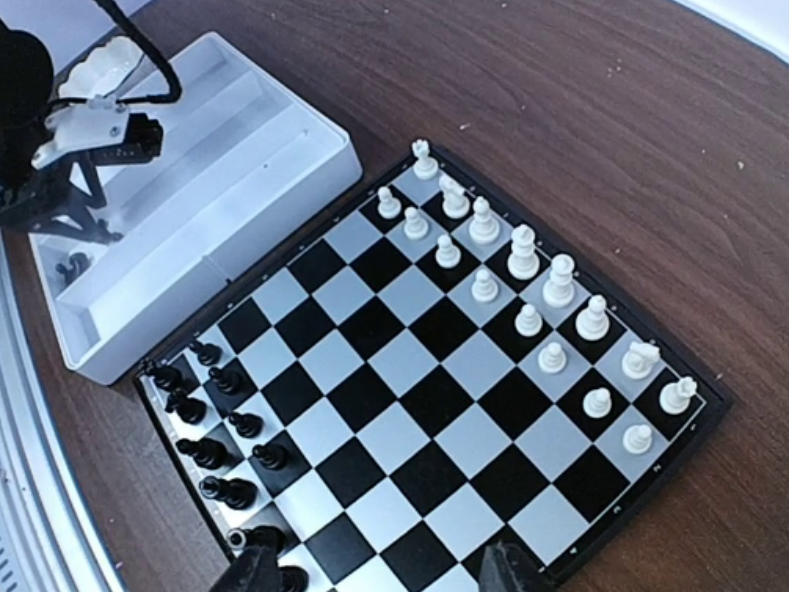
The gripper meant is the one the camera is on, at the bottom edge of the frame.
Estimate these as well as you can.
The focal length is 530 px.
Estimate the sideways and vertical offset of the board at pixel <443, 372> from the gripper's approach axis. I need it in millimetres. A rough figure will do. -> right by 39 millimetres / down by 79 millimetres
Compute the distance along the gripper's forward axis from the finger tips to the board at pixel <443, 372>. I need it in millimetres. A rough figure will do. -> 197 millimetres
